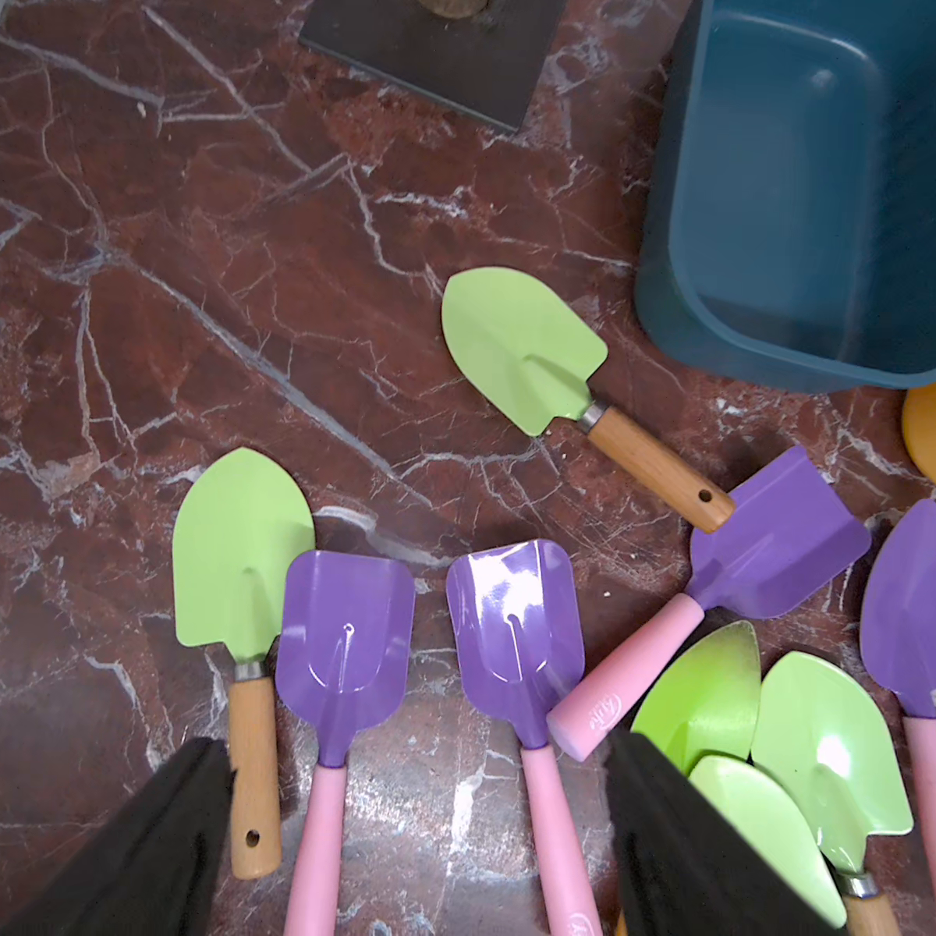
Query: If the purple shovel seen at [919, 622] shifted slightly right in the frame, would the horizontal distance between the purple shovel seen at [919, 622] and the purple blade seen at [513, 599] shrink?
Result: no
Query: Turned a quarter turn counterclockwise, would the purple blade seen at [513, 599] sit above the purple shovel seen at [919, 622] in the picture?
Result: no
